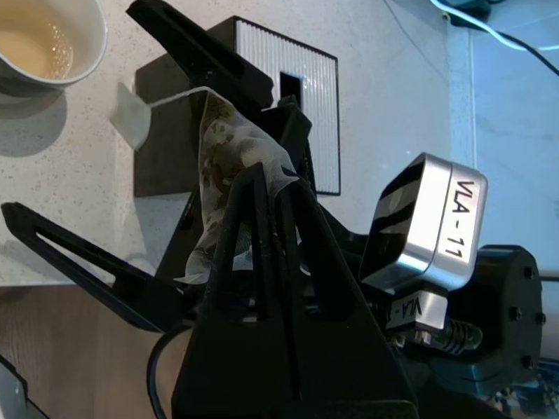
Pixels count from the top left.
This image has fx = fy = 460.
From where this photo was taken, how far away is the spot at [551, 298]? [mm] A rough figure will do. 867
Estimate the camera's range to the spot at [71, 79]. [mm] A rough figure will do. 308
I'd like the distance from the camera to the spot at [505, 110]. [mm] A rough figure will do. 933
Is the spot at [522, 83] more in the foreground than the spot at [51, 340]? yes
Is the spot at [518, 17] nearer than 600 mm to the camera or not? no
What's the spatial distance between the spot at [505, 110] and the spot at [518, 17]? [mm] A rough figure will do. 176
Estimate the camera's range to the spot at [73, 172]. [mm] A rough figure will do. 400
